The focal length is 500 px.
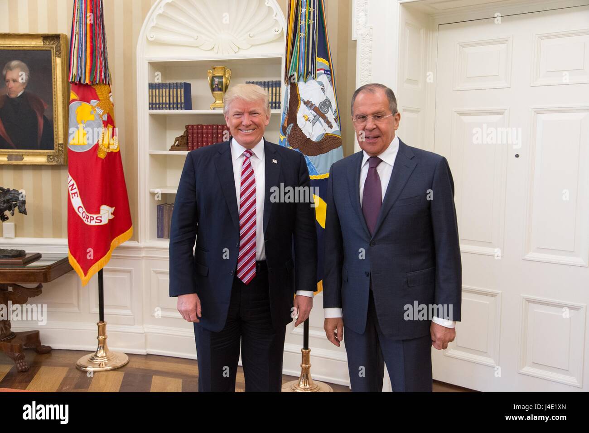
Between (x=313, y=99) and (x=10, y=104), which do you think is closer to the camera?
(x=313, y=99)

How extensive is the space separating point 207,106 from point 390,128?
2.36 meters

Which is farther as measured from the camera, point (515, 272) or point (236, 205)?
point (515, 272)

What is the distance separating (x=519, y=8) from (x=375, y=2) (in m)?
0.83

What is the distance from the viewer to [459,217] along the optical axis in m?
3.22

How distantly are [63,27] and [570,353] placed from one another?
163 inches

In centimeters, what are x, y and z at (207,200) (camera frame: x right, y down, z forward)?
(-36, -6, 207)

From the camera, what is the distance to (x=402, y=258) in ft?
6.11

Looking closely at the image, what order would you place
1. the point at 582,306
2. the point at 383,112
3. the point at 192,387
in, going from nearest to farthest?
1. the point at 383,112
2. the point at 582,306
3. the point at 192,387

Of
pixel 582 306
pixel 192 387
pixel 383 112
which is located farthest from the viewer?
pixel 192 387

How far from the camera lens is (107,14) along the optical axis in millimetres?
3809

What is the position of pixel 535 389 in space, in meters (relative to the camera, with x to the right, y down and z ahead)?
(1.41, 1.01, 2.95)

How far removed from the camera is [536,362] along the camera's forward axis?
9.73 ft

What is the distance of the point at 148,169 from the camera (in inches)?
152

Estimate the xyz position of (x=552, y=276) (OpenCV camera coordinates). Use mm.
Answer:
(1478, 342, 2887)

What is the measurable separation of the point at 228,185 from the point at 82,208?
1.94 meters

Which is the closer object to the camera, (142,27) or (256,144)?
(256,144)

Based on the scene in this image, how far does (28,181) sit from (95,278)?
0.93 meters

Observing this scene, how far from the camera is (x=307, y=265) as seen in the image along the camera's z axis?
219cm

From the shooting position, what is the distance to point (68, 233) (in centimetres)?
361

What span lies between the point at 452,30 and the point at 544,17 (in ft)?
1.73

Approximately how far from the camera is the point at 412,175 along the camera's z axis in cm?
187

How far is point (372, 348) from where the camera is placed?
1957 mm
